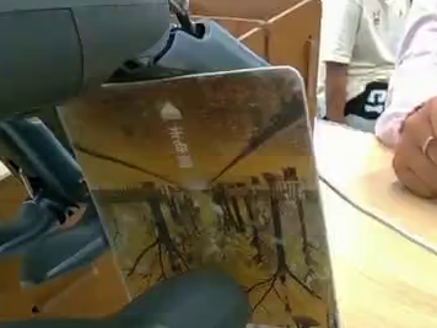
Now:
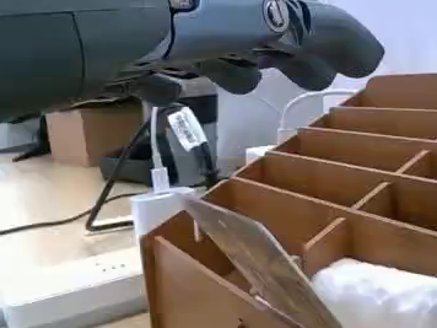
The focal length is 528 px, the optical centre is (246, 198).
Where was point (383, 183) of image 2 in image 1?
hidden
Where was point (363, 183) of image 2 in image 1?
hidden
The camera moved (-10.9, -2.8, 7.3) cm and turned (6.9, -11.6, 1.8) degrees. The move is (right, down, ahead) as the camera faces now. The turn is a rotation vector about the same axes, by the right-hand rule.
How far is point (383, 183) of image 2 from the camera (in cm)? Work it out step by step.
Match in image 1: hidden, so can't triangulate
Estimated depth ≈ 20.8 cm
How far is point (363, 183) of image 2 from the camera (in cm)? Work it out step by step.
Match in image 1: hidden, so can't triangulate
Estimated depth ≈ 22.0 cm
